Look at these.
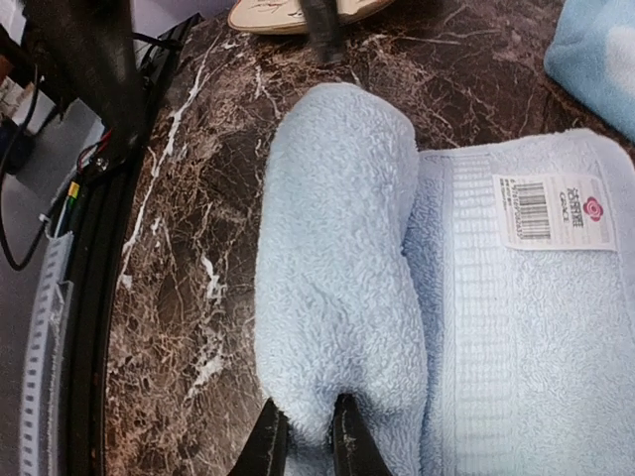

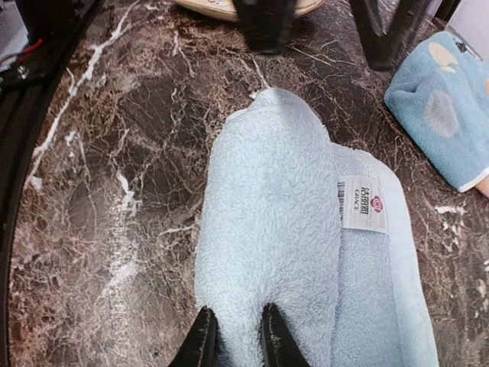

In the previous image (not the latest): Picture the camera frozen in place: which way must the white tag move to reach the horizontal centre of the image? left
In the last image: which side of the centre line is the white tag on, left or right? right
